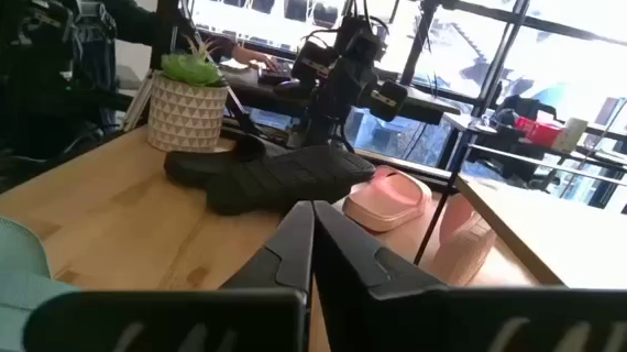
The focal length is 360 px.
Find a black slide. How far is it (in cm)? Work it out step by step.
Pixel: (312, 174)
Endpoints: (207, 196), (372, 165)
Apparent span = sqrt((372 - 207)**2 + (196 - 165)**2) = 168 px
Physical span ~ 25.9 cm
Distance = focal length * physical span / apparent span = 360 * 25.9 / 168 = 55.5 cm
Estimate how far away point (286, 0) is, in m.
3.406
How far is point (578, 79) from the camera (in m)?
3.412
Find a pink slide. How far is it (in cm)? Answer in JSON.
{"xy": [391, 201], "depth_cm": 61.7}
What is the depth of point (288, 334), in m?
0.036
